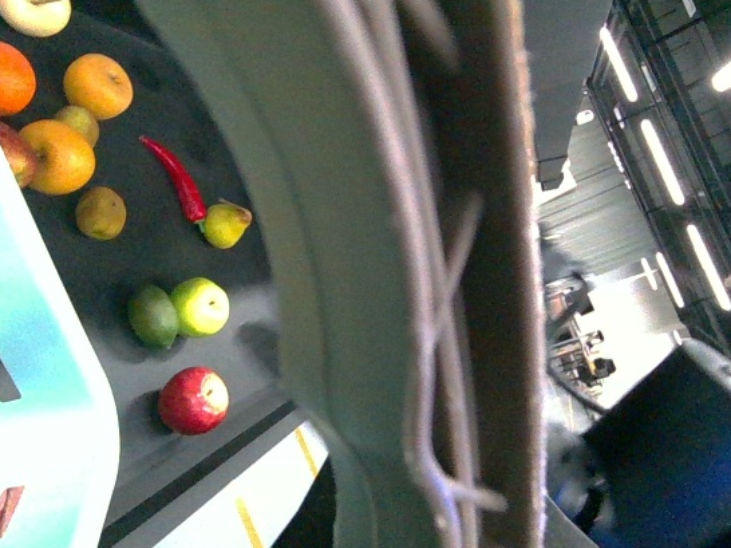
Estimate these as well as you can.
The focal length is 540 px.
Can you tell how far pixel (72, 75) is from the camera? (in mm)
650 mm
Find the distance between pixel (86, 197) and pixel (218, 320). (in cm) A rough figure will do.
21 cm
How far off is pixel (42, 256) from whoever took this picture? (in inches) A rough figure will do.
8 in
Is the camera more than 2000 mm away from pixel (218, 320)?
no
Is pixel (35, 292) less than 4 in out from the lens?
no
